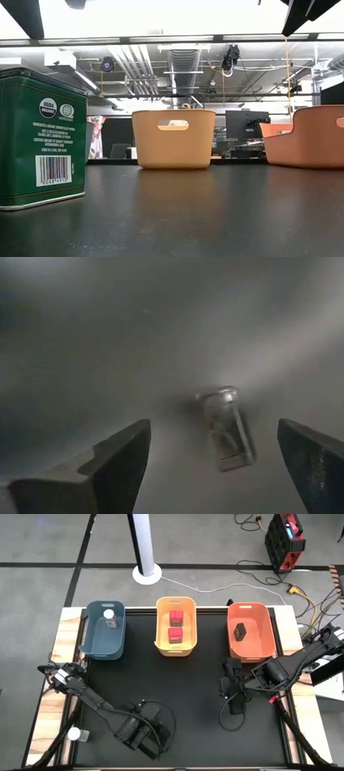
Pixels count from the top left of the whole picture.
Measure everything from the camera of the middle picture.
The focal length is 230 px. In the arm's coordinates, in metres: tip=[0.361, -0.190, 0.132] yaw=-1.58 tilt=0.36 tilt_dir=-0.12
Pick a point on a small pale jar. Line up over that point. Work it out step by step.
Small pale jar: at (225, 428)
Going straight down, the gripper lands at: (198, 407)
Offset right in the image ~ 0.028 m
Offset up in the image ~ -0.024 m
Image right, in the arm's axes = (cos(yaw), sin(yaw)) = (cos(-1.58), sin(-1.58)) = (-0.009, -1.000)
Image up, in the arm's axes = (-sin(yaw), cos(yaw)) = (1.000, -0.009)
Move = offset right * image right + offset up * image up = 0.028 * (-0.009, -1.000) + (-0.024) * (1.000, -0.009) = (-0.024, -0.028) m
Target = tip + move = (0.361, -0.190) + (-0.024, -0.028) = (0.337, -0.218) m
Length of the move = sqrt((-0.024)**2 + (-0.028)**2) = 0.037 m
Lined up already (within 0.02 m)? 0.037 >= 0.02, so no
